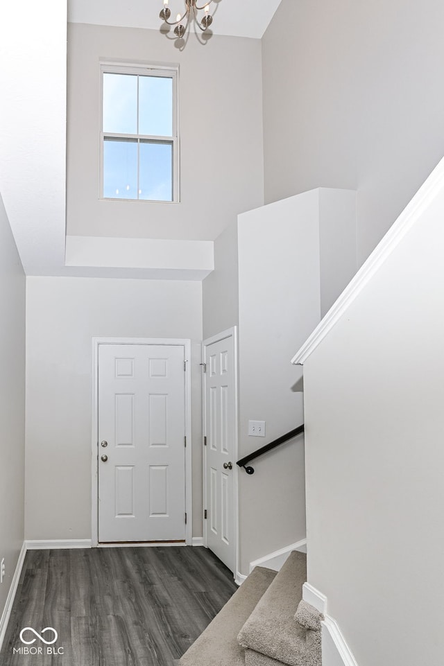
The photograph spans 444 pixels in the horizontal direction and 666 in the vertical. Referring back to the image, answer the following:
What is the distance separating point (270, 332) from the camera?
171 inches

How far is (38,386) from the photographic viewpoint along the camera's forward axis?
18.5 feet

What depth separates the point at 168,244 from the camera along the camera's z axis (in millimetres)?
5570

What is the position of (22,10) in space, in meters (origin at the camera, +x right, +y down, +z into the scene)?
(-0.61, -0.99, 1.84)

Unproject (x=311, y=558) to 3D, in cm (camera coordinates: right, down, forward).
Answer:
(40, 102, 272)

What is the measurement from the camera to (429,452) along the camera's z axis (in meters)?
1.75

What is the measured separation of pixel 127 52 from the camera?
582cm

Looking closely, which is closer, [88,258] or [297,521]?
[297,521]

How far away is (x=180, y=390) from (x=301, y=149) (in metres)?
2.51

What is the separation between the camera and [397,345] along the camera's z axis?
192 cm

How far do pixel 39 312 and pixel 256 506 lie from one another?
2773 millimetres

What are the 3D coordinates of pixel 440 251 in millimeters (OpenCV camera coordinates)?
(609, -228, 1684)

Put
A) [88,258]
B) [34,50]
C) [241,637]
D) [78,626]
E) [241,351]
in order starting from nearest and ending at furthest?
[34,50]
[241,637]
[78,626]
[241,351]
[88,258]

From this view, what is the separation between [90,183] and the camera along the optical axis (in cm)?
569

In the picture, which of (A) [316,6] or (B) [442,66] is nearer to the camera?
(B) [442,66]

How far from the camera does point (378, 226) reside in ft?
12.3

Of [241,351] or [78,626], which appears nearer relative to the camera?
[78,626]

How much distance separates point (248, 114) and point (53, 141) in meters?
3.74

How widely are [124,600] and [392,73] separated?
3.79 m

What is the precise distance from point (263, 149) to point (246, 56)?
96cm

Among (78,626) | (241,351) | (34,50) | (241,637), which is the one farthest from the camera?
(241,351)

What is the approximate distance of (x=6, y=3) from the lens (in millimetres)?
1813

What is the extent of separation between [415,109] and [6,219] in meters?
2.43
